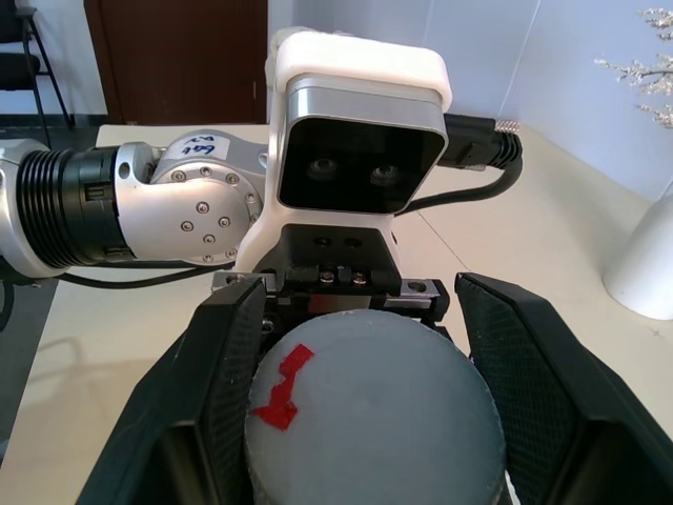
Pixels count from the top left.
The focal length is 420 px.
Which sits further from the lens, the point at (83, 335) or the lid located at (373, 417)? The point at (83, 335).
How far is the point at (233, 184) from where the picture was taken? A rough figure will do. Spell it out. Nineteen centimetres.
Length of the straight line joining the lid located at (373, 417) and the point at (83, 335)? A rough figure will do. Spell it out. Thirty-one centimetres.
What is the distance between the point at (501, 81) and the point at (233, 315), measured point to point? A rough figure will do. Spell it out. Ninety-four centimetres.
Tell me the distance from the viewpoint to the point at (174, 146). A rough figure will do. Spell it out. Twenty centimetres.
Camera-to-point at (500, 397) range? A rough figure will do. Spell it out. Eight centimetres.
